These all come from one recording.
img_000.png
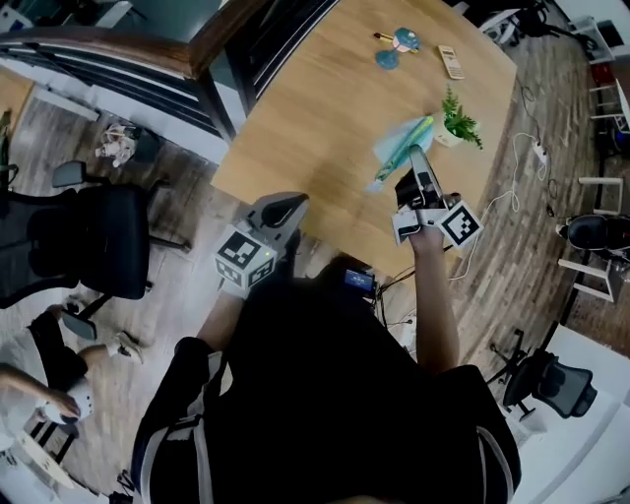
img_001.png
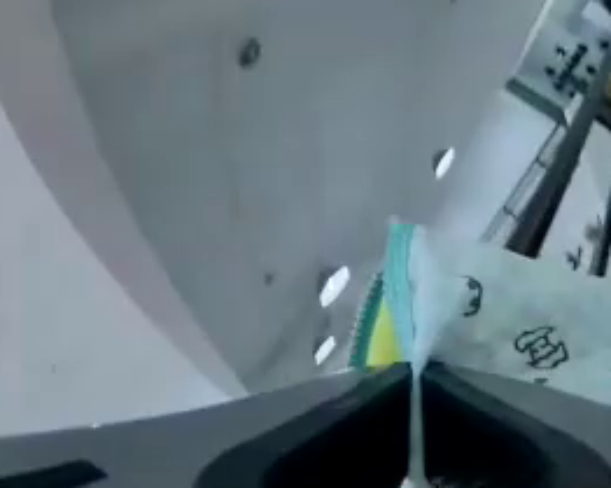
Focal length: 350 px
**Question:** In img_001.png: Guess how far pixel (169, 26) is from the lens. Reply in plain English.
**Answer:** The range from the camera to pixel (169, 26) is 221 cm.

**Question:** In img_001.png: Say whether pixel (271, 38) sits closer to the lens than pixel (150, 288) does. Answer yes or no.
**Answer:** no

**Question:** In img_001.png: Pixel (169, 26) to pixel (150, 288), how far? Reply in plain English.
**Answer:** distance from pixel (169, 26) to pixel (150, 288) is roughly 170 cm

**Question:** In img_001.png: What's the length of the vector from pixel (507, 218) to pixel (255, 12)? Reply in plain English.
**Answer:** A string stretched from pixel (507, 218) to pixel (255, 12) would measure 578 cm.

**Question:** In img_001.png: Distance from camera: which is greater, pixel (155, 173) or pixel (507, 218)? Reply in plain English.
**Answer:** As for pixel (155, 173) and pixel (507, 218), the farther away is pixel (507, 218).

